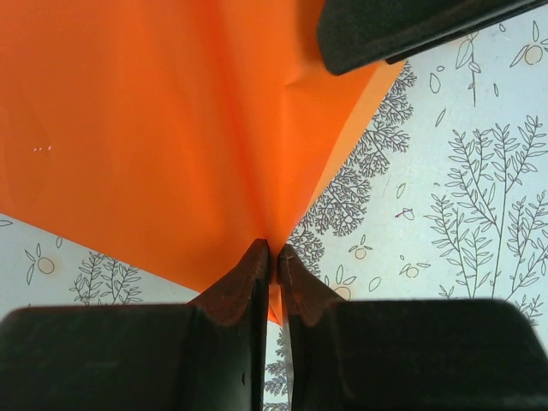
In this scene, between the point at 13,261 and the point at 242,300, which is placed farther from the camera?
the point at 13,261

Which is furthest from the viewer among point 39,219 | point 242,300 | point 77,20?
point 39,219

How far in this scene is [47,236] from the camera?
0.16 metres

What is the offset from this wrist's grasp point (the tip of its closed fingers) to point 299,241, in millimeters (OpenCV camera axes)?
(13, -1, 13)

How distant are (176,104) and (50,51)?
55 millimetres

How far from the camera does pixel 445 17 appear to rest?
0.06m

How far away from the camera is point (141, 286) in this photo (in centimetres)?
16.6

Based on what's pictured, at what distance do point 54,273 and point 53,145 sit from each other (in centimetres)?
6.4

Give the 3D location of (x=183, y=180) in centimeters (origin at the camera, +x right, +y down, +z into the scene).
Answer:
(-3.9, -1.2, 15.1)

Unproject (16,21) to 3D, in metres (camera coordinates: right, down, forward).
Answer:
(-0.103, -0.074, 0.135)

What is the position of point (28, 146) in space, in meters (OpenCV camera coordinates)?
(-0.107, -0.026, 0.147)

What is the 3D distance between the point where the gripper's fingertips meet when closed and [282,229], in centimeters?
1.1

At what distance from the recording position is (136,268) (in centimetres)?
16.4

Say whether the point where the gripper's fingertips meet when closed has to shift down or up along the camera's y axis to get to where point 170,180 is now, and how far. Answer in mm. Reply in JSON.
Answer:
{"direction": "up", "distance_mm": 30}

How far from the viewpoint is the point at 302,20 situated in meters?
0.14

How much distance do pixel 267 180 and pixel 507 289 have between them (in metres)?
0.14

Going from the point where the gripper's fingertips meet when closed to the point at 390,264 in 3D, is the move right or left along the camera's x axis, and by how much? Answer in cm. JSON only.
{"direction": "right", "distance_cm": 5.8}

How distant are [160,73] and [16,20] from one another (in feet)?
0.20

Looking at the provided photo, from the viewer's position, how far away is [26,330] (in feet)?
0.11

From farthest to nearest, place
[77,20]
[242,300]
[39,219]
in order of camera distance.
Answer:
1. [39,219]
2. [77,20]
3. [242,300]

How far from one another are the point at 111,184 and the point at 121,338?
0.439 feet

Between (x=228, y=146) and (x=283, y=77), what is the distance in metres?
0.04

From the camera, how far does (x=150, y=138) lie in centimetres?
14.6

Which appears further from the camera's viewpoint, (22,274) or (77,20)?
(22,274)

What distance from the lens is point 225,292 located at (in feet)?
0.29

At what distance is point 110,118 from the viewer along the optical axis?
0.14 m
